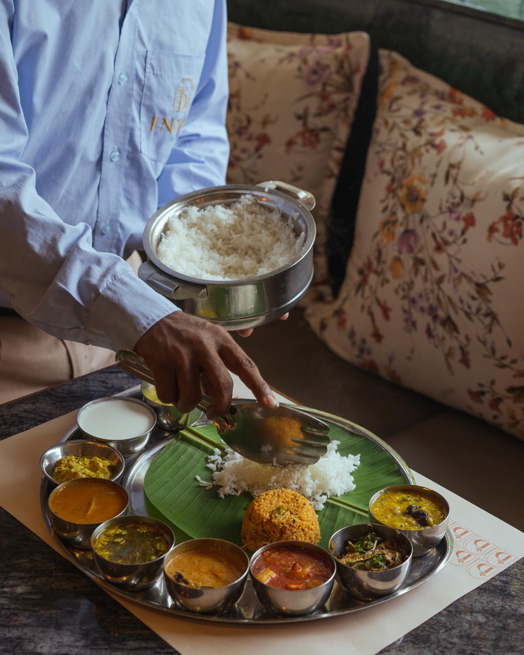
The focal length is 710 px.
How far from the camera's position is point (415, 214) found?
1812 mm

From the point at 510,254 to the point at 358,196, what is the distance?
2.41ft

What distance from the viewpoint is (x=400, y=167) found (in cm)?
189

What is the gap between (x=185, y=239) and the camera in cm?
115

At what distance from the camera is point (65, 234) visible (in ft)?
3.44

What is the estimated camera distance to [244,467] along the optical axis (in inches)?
43.4

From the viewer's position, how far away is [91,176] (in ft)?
4.28

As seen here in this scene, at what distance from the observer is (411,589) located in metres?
0.88

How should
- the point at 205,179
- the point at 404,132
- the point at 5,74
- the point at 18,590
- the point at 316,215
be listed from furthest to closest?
the point at 316,215
the point at 404,132
the point at 205,179
the point at 5,74
the point at 18,590

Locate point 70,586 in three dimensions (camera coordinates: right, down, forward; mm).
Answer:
(-240, 326, 891)

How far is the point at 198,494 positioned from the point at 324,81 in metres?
1.45

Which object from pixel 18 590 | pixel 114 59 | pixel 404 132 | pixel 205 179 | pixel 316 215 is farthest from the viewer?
pixel 316 215

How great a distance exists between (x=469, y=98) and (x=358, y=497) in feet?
4.20

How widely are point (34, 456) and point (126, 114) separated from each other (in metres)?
0.64

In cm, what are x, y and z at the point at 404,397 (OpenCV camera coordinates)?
(38, 19, 192)

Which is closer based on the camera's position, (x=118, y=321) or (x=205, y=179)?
(x=118, y=321)

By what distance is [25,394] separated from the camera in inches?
54.6

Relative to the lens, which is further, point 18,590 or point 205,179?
point 205,179

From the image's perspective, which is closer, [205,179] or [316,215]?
[205,179]

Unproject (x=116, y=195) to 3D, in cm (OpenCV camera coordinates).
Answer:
(-28, -25, 137)

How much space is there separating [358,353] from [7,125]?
119 centimetres

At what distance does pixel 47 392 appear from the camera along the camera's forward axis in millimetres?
1291

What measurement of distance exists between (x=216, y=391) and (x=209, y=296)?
16 cm
